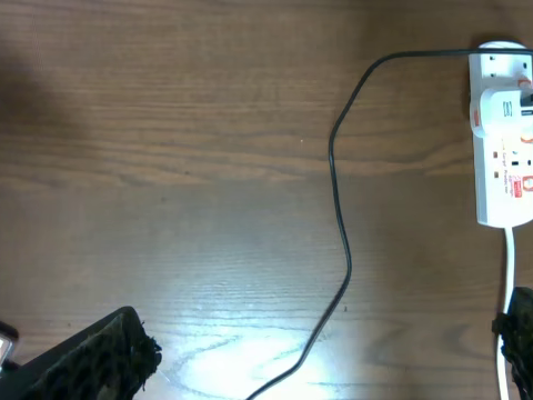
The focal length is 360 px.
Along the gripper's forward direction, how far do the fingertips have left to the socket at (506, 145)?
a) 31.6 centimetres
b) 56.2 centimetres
a) 31.6 centimetres
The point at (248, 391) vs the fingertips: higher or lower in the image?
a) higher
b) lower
b) lower
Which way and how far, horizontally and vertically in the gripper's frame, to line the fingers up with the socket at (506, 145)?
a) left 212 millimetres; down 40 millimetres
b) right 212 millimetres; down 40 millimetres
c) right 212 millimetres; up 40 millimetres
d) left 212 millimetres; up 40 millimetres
b) right 212 millimetres; down 40 millimetres
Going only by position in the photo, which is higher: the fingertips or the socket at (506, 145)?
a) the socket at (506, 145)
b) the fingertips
a) the socket at (506, 145)
